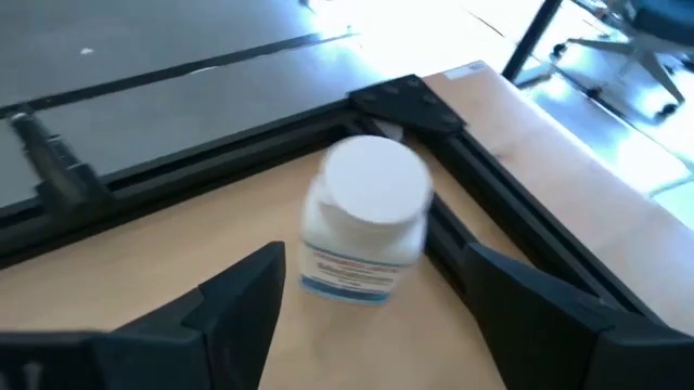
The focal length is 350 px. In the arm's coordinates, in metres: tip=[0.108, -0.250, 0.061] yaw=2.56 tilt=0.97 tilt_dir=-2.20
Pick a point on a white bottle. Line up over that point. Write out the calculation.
White bottle: at (363, 217)
Going straight down, the gripper lands at: (356, 325)
Error right in the picture ≈ -0.006 m
Error up in the picture ≈ 0.013 m
Picture right, in the arm's axes = (cos(yaw), sin(yaw)) = (cos(2.56), sin(2.56)) = (-0.836, 0.549)
Picture up, in the arm's axes = (-sin(yaw), cos(yaw)) = (-0.549, -0.836)
Move = error right * picture right + error up * picture up = -0.006 * (-0.836, 0.549) + 0.013 * (-0.549, -0.836) = (-0.002, -0.014) m
New position = tip + move = (0.108, -0.250) + (-0.002, -0.014) = (0.106, -0.264) m
Distance to move = sqrt((-0.002)^2 + (-0.014)^2) = 0.014 m
Lined up already (within 0.02 m)? 0.014 < 0.02, so yes
